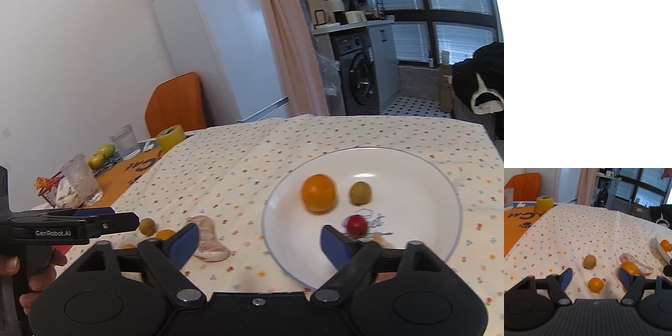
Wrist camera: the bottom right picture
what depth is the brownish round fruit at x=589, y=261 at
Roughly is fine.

Roughly 20 cm.

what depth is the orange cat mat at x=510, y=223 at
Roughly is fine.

Around 28 cm.

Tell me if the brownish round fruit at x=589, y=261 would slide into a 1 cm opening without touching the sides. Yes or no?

no

